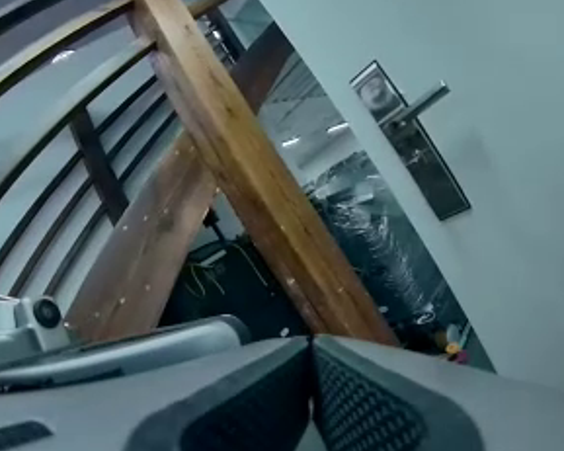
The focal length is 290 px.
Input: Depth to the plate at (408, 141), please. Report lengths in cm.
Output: 51.4
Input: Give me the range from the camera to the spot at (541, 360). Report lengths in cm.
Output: 50.1
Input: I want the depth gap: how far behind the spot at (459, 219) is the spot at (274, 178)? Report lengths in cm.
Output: 31.4
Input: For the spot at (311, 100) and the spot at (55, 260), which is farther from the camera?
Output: spot at (311, 100)
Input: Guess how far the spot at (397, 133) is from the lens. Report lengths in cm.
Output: 52.2
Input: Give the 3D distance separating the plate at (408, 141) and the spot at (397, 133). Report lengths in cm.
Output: 2.7
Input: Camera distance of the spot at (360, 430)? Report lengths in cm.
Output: 7.9
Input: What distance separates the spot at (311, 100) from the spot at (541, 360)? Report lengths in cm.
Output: 349.9
